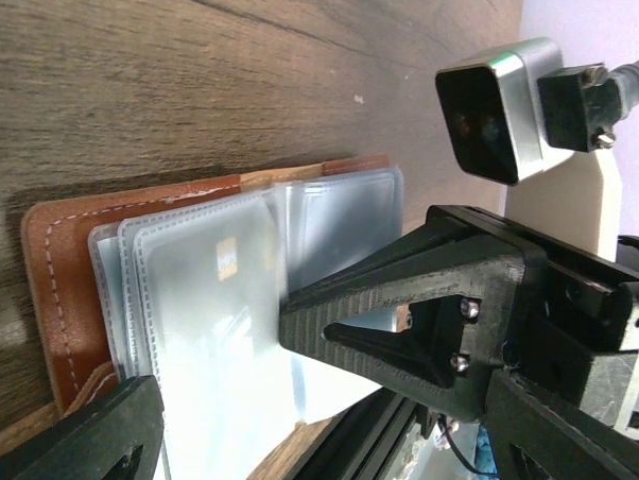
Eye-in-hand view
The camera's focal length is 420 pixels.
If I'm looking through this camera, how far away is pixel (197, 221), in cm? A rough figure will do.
10 centimetres
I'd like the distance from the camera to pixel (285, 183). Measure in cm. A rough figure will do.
14 centimetres
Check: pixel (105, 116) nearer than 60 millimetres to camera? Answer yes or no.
no
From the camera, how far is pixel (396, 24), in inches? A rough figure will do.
8 inches
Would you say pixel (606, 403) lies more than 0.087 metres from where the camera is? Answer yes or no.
yes
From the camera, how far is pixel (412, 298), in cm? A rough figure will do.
14 centimetres
